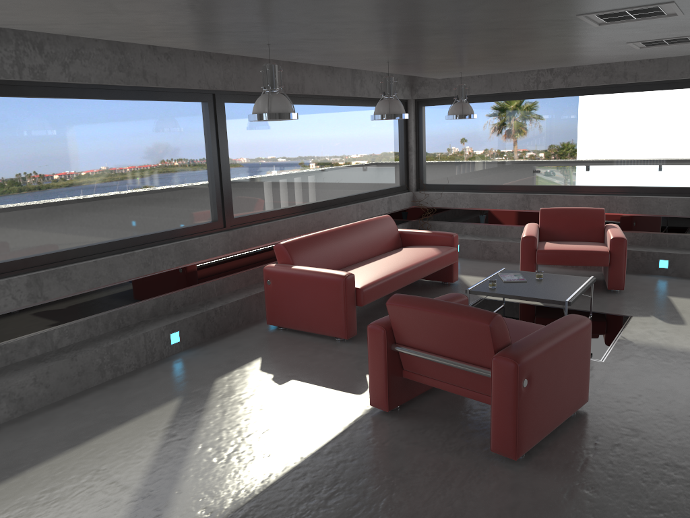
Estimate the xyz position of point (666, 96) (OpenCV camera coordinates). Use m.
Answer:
(4.21, -2.13, 7.81)

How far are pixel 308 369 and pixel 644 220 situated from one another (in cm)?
547

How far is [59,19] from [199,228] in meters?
3.12

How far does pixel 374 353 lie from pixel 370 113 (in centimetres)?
557

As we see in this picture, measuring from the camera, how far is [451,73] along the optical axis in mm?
7446

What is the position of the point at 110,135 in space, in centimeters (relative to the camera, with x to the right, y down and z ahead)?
(-212, -111, 539)

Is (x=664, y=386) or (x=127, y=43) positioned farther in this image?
(x=127, y=43)

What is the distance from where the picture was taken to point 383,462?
11.9 feet

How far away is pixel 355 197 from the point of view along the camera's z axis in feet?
28.5

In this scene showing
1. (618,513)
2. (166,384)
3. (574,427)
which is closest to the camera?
(618,513)

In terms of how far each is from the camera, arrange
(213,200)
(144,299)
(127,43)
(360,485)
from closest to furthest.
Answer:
(360,485), (127,43), (144,299), (213,200)

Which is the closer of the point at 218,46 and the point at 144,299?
the point at 218,46

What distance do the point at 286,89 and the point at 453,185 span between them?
143 inches

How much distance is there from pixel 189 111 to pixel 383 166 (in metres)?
3.93

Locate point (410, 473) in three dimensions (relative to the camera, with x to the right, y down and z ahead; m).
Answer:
(0.38, 1.25, 3.49)

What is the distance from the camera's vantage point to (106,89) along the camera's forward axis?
5.27 m

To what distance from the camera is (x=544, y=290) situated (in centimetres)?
568

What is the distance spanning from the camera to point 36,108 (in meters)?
4.83

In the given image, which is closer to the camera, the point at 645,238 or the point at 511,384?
the point at 511,384

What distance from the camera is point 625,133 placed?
8171mm

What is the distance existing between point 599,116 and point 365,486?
6.84m

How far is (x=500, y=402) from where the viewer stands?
3.49 m

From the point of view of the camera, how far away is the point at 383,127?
9.28m
